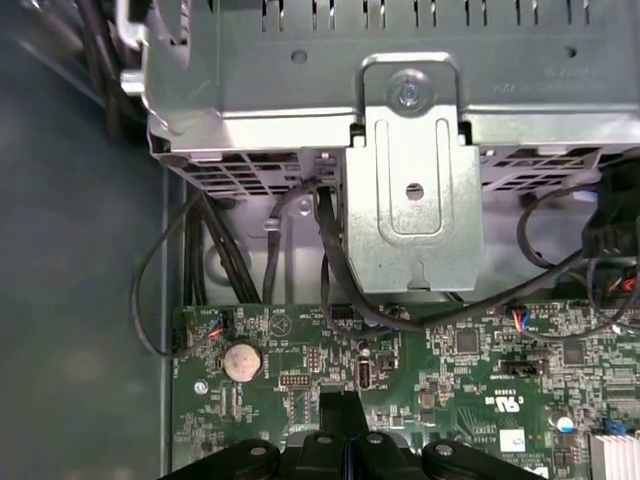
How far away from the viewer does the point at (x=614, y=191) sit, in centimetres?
approximately 16.5 centimetres
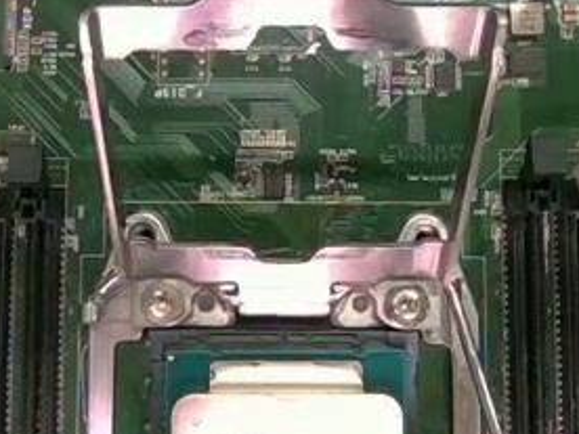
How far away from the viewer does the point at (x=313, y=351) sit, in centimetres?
approximately 16.0 centimetres
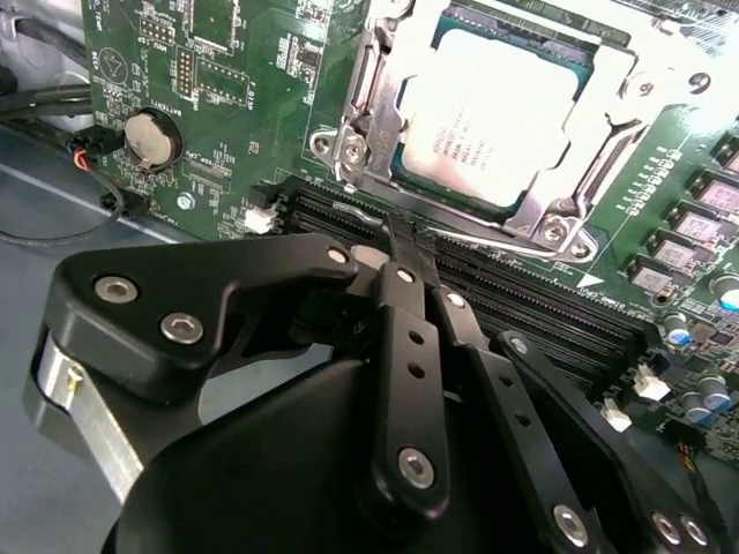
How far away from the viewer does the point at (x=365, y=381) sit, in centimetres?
approximately 8.5 centimetres
